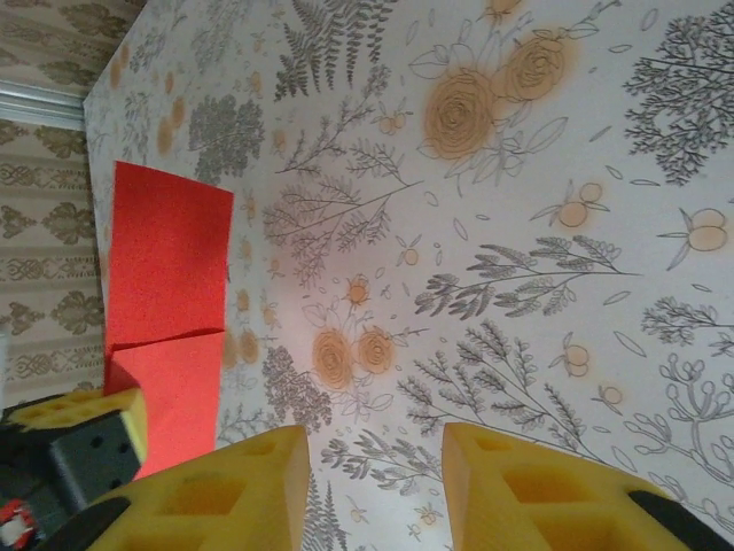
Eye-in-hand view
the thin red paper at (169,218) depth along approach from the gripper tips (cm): 17.4
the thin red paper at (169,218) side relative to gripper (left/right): left
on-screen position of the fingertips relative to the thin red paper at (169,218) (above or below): below
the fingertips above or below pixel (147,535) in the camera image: above
